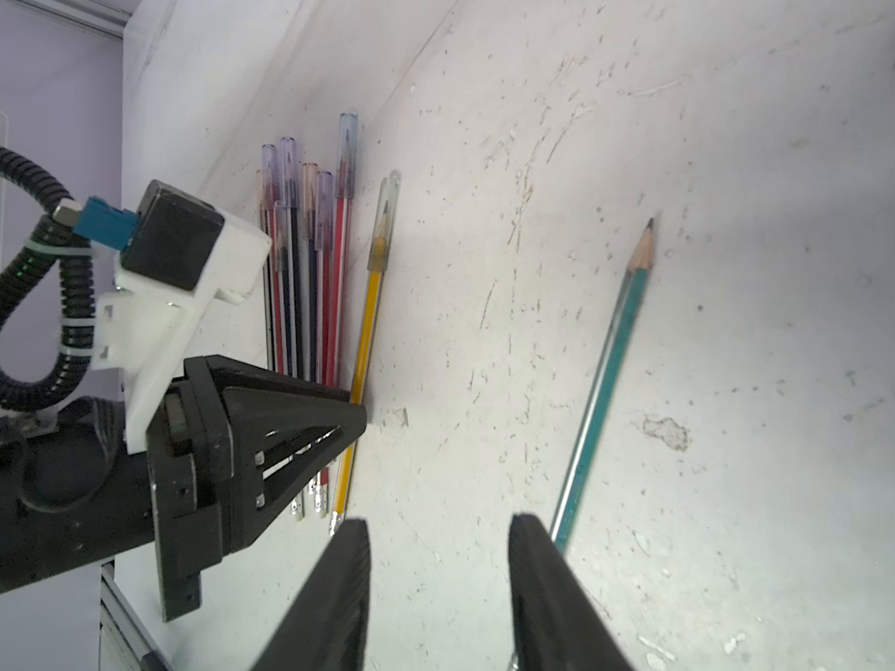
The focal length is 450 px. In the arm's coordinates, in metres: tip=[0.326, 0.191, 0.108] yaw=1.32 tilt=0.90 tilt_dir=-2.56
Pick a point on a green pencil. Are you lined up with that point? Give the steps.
Green pencil: at (600, 378)
Where the gripper would land if it went straight down: (615, 453)
Error right in the image ≈ -0.002 m
Error up in the image ≈ 0.025 m
Image right, in the arm's axes = (cos(yaw), sin(yaw)) = (cos(1.32), sin(1.32)) = (0.248, 0.969)
Image up, in the arm's axes = (-sin(yaw), cos(yaw)) = (-0.969, 0.248)
Move = error right · image right + error up · image up = -0.002 · (0.248, 0.969) + 0.025 · (-0.969, 0.248) = (-0.025, 0.004) m
Target = tip + move = (0.326, 0.191) + (-0.025, 0.004) = (0.301, 0.195) m
Distance to move = √((-0.025)² + 0.004²) = 0.025 m
Lined up (within 0.02 m)? 0.025 ≥ 0.02, so no
